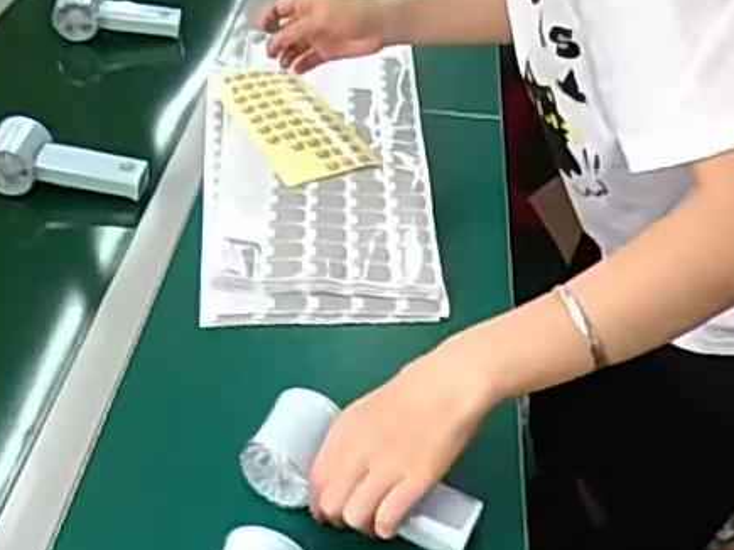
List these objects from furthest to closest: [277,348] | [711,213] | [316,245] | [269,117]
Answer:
1. [269,117]
2. [316,245]
3. [277,348]
4. [711,213]

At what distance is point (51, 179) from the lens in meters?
0.936

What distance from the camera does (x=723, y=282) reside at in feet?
1.966

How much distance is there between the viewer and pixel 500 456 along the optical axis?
0.631m

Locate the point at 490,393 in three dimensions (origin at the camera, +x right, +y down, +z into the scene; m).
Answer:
(0.073, 0.071, 0.601)

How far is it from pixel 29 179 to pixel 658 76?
59.6 cm

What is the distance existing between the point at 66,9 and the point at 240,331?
0.627 meters

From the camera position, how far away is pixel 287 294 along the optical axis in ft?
2.695

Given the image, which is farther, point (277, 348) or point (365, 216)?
point (365, 216)

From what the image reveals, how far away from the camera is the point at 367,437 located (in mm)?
599

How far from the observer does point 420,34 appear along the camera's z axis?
38.57 inches

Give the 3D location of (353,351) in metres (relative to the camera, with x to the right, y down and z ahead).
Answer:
(-0.011, 0.062, 0.805)

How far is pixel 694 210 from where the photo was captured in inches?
23.18

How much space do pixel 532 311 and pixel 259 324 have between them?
0.270 m

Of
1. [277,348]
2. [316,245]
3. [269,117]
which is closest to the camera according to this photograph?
[277,348]

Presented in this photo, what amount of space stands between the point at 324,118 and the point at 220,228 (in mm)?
216

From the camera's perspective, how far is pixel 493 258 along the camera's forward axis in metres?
0.869

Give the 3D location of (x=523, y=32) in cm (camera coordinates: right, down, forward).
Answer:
(13.7, -21.1, 86.6)

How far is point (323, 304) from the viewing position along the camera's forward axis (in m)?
0.820

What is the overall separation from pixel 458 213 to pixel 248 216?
197 mm

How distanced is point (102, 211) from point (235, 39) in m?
0.350

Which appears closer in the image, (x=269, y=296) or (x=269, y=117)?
(x=269, y=296)

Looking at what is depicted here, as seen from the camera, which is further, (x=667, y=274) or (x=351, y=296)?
(x=351, y=296)
